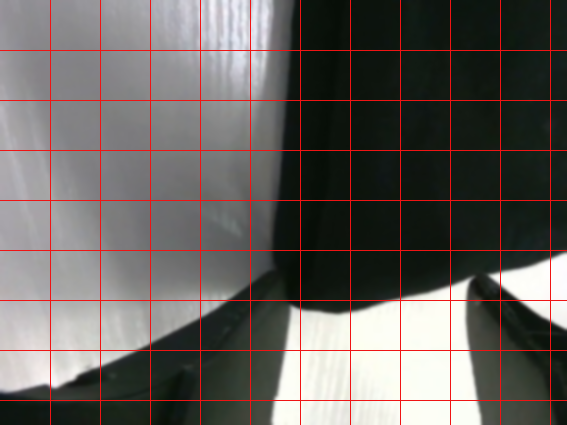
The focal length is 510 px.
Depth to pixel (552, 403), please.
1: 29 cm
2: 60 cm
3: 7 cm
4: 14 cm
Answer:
3
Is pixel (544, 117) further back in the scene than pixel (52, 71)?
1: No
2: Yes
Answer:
2
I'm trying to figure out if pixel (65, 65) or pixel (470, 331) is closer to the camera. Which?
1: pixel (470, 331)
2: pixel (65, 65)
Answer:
2
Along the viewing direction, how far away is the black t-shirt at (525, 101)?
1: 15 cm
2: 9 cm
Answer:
1
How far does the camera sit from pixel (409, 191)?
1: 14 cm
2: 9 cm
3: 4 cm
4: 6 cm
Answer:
1
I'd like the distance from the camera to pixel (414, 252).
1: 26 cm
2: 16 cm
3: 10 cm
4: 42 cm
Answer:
2
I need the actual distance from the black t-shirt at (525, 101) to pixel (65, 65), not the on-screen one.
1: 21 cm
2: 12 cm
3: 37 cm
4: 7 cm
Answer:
2
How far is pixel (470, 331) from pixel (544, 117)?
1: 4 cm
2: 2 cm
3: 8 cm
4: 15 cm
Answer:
3
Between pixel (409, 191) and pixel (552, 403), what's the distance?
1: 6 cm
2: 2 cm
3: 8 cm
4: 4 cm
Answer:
3
